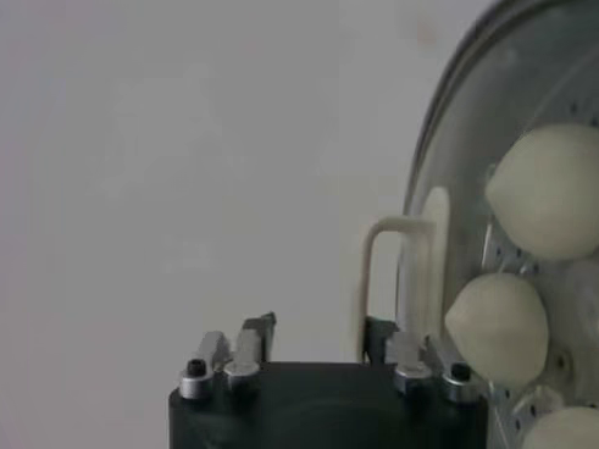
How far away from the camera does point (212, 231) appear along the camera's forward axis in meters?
0.530

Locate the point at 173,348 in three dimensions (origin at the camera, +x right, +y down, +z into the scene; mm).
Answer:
(-160, 157, 509)

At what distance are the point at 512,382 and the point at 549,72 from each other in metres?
0.197

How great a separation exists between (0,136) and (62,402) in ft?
1.202

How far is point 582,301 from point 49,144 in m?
0.619

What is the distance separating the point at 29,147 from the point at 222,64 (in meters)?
0.288

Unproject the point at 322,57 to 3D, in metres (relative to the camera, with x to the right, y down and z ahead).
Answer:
(0.031, -0.223, 0.538)

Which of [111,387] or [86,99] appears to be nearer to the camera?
[111,387]

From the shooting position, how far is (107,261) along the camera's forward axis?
0.528 m

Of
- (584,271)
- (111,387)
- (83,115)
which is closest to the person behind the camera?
(584,271)

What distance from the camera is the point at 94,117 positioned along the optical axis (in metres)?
0.552

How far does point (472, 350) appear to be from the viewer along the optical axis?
268mm

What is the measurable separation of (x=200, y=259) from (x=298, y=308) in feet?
0.465

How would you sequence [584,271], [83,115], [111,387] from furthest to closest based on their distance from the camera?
1. [83,115]
2. [111,387]
3. [584,271]

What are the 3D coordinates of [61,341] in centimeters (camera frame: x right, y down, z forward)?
(-30.6, 15.0, 51.4)

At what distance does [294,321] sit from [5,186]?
1.416 feet

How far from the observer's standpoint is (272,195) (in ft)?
1.748

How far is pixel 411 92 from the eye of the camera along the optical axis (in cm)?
52.8

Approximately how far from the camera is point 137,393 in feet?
1.647

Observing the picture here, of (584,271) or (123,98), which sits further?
(123,98)

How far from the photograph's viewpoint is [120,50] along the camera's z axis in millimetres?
560

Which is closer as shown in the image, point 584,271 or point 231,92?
point 584,271

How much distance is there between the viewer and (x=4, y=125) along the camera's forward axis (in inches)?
21.72
